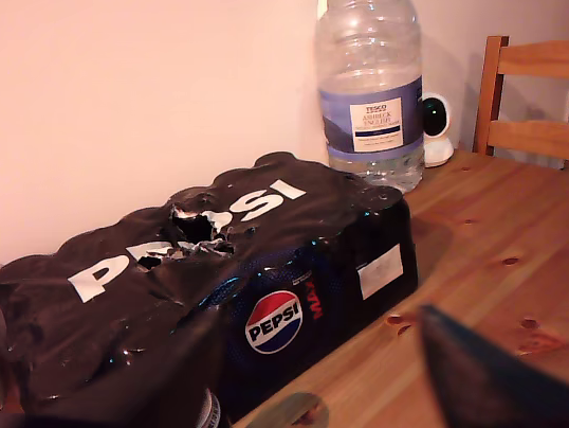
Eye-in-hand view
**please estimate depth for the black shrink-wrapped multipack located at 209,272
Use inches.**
16.8in

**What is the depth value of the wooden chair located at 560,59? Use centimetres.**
75.7cm

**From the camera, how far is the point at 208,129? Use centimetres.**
63.9cm

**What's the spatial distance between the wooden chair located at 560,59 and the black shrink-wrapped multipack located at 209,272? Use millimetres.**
675mm

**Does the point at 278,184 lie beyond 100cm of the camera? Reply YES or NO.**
NO

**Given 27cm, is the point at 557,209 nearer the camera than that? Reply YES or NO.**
NO

